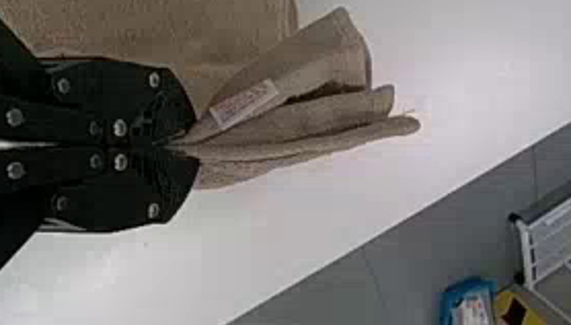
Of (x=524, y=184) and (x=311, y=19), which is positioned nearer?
(x=311, y=19)

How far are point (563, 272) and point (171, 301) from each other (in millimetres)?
2064

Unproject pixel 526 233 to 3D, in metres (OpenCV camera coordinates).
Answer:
(0.992, 0.295, 1.729)

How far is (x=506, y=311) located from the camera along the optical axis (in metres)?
1.937

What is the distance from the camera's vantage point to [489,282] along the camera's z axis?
184.3 centimetres

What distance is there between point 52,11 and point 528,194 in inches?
74.27

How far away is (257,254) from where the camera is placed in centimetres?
42.0

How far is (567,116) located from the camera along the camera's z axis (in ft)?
1.551

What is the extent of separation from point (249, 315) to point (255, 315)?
0.81 inches

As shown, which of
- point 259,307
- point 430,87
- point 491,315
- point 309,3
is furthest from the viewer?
point 491,315

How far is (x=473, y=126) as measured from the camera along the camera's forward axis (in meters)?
0.436

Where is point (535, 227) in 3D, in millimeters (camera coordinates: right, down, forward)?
(1024, 269, 1721)

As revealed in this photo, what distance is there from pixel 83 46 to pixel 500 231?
73.27 inches

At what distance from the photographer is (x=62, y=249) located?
0.361 meters

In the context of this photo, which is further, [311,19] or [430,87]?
[430,87]

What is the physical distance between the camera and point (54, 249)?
0.360 metres

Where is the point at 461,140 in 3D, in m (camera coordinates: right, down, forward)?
(0.180, -0.022, 0.438)

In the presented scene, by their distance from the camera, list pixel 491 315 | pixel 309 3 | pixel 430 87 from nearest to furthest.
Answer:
pixel 309 3, pixel 430 87, pixel 491 315

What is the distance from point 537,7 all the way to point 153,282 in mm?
433

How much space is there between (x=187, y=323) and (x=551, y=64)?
44.5 centimetres

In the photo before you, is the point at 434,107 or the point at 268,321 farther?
the point at 268,321

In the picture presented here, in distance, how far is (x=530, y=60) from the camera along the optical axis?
1.384 ft

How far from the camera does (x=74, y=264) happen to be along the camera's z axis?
0.369 meters
